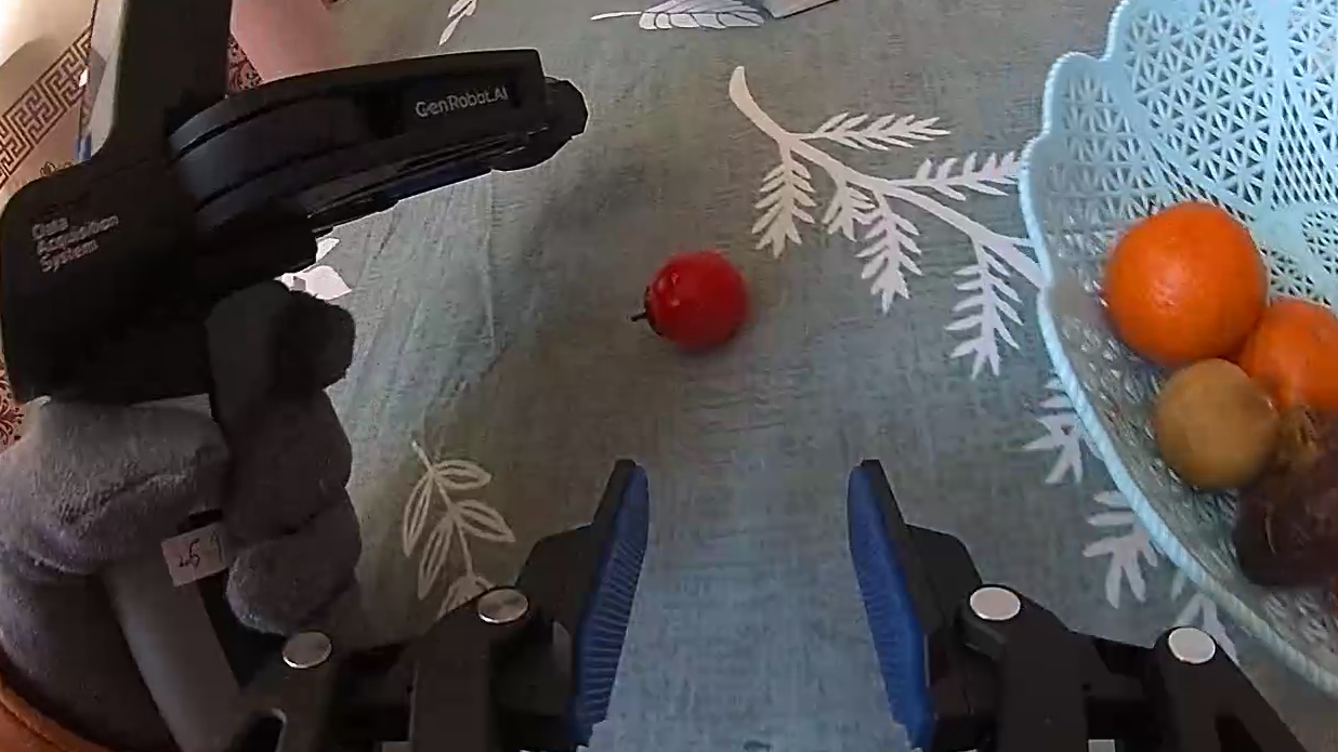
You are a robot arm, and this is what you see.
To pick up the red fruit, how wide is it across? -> roughly 28 mm
